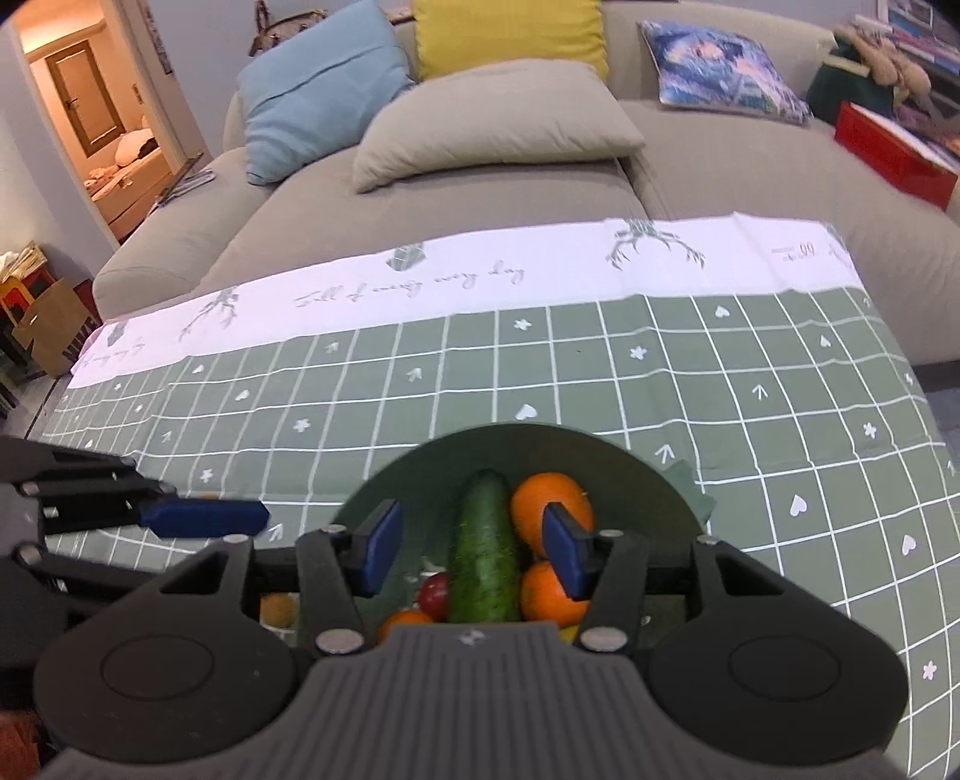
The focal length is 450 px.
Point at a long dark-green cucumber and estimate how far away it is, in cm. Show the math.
Location: (486, 551)
Edges: (452, 547), (518, 548)
Size in the image = √((518 − 452)² + (548 − 547)²) = 66 px
Physical size ≈ 3.4 cm
Depth = focal length × physical size / size in the image = 450 × 3.4 / 66 = 23.2 cm
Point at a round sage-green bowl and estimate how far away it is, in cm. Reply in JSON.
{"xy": [630, 465], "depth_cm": 20.8}
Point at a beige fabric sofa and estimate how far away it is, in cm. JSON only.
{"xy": [455, 198], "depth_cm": 56.9}
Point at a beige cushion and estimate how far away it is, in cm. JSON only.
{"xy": [492, 120], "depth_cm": 55.9}
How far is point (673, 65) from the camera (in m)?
0.64
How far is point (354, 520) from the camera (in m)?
0.21
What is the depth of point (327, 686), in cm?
4.5
